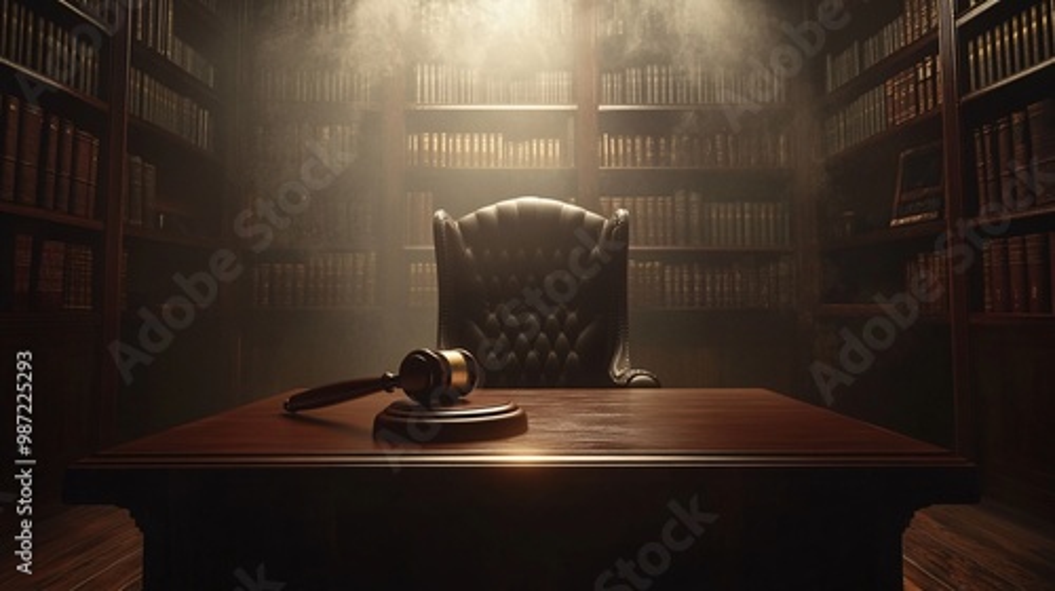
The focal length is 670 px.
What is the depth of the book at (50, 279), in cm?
223.8
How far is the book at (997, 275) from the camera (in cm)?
229.9
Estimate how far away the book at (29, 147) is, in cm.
212.9
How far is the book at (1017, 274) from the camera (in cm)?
222.1
